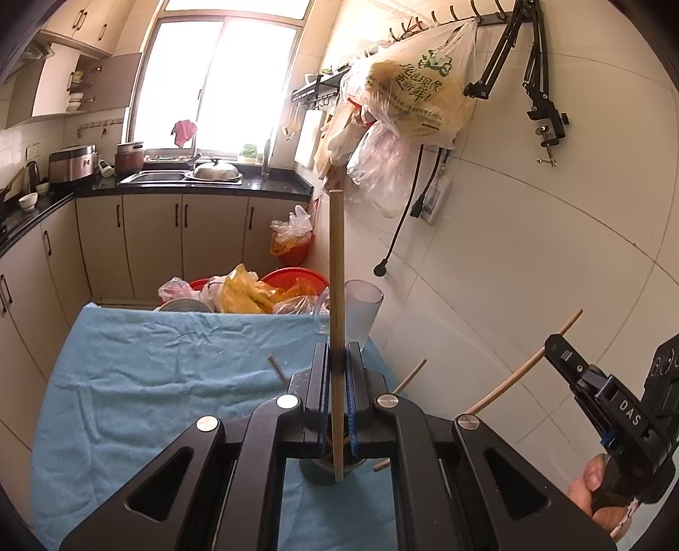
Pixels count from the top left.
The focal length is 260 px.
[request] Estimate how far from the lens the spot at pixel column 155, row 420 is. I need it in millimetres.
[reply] 286 millimetres.
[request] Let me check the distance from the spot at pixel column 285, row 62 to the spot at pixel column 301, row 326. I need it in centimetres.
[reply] 186.1 centimetres.
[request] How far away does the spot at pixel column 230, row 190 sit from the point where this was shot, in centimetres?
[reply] 121.6 centimetres.
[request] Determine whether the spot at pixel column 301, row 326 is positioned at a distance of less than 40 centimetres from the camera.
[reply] No.
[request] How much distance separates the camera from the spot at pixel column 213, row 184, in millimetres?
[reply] 1220 millimetres.
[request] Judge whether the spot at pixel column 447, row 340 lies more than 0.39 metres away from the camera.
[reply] Yes.
